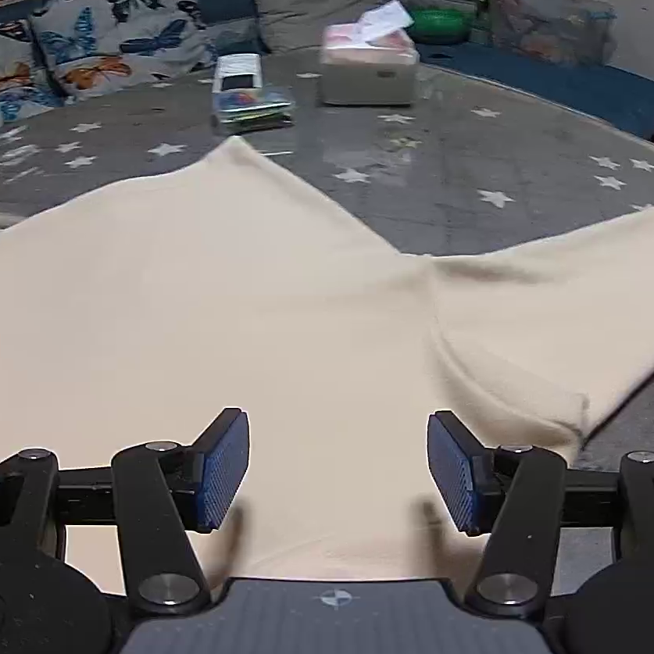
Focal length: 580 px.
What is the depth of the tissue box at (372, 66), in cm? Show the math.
Real size ≈ 8.4 cm
Edges: (321, 64), (415, 68)
Apparent size = √((415 − 321)² + (68 − 64)²) = 94 px
Distance from the camera = focal length × real size / apparent size = 580 × 8.4 / 94 = 51.8 cm
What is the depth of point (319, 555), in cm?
16.1
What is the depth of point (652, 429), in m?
0.199
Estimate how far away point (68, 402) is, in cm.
21.1
